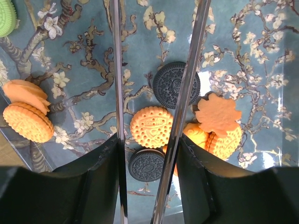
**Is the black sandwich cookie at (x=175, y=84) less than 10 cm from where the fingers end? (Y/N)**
Y

